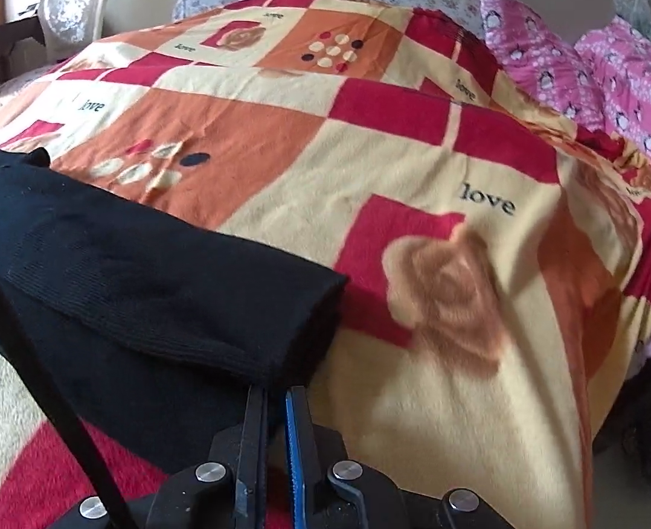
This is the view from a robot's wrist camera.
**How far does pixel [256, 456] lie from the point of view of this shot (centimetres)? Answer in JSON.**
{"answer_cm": 8.0}

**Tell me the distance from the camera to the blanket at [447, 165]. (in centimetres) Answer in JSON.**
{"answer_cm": 33.5}

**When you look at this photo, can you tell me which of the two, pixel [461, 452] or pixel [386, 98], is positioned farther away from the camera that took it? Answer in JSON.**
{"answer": "pixel [386, 98]"}

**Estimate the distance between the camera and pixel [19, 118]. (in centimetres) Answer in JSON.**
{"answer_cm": 40.6}

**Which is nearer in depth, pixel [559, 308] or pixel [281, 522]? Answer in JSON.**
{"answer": "pixel [281, 522]"}

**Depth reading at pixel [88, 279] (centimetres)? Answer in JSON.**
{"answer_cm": 13.7}

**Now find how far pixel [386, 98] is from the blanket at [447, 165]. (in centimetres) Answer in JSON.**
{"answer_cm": 11.0}

